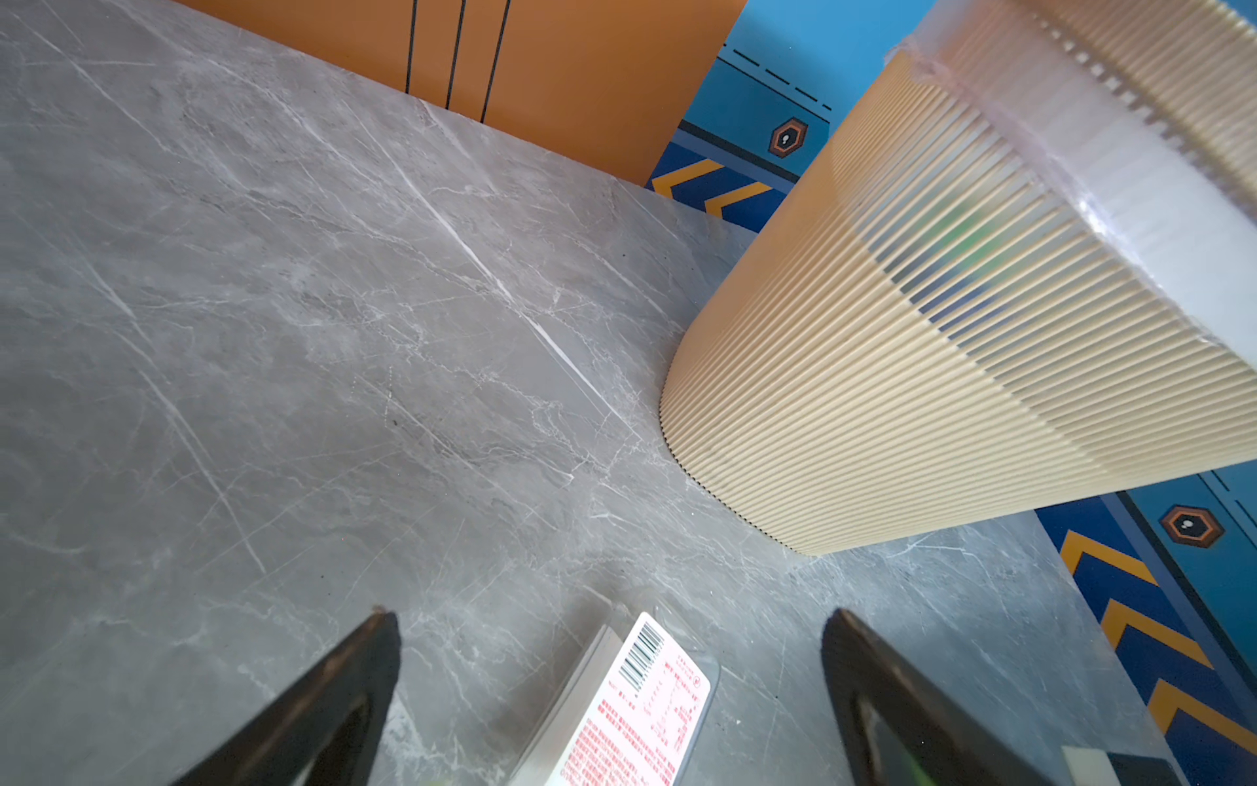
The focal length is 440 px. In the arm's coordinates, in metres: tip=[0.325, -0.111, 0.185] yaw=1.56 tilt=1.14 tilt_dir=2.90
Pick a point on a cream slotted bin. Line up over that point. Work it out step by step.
Cream slotted bin: at (953, 350)
Where the gripper would land: (453, 690)
Offset right in the picture: about 0.158 m
Offset up in the picture: about 0.111 m
Picture right, in the arm's axes = (cos(yaw), sin(yaw)) = (cos(1.56), sin(1.56)) = (0.011, 1.000)
Picture up, in the arm's axes = (-sin(yaw), cos(yaw)) = (-1.000, 0.011)
Move = offset right * picture right + offset up * picture up = 0.158 * (0.011, 1.000) + 0.111 * (-1.000, 0.011) = (-0.109, 0.159) m
Target = tip + move = (0.325, -0.111) + (-0.109, 0.159) = (0.216, 0.048) m
Distance to move = sqrt((-0.109)^2 + 0.159^2) = 0.193 m
Lined up already (within 0.02 m)? 0.193 >= 0.02, so no
